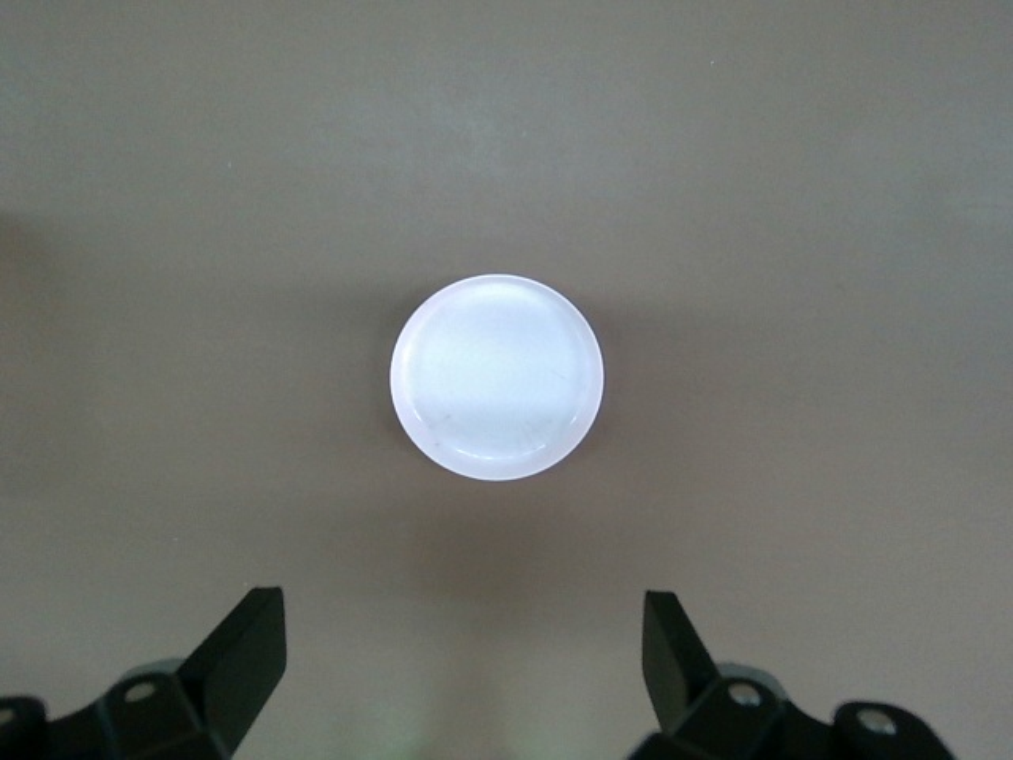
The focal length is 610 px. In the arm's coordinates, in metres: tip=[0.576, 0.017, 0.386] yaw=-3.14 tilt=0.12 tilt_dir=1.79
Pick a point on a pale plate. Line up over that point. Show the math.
Pale plate: at (496, 377)
Spot straight below the gripper: (481, 347)
Gap right in the image ≈ 0.012 m
Gap up in the image ≈ -0.028 m
Image right, in the arm's axes = (cos(yaw), sin(yaw)) = (cos(-3.14), sin(-3.14)) = (-1.000, -0.002)
Image up, in the arm's axes = (-sin(yaw), cos(yaw)) = (0.002, -1.000)
Move = gap right * image right + gap up * image up = 0.012 * (-1.000, -0.002) + (-0.028) * (0.002, -1.000) = (-0.012, 0.028) m
Goal = tip + move = (0.576, 0.017) + (-0.012, 0.028) = (0.564, 0.045) m
Length of the move = sqrt((-0.012)^2 + 0.028^2) = 0.030 m
Already lined up (within 0.02 m)? 0.030 >= 0.02, so no
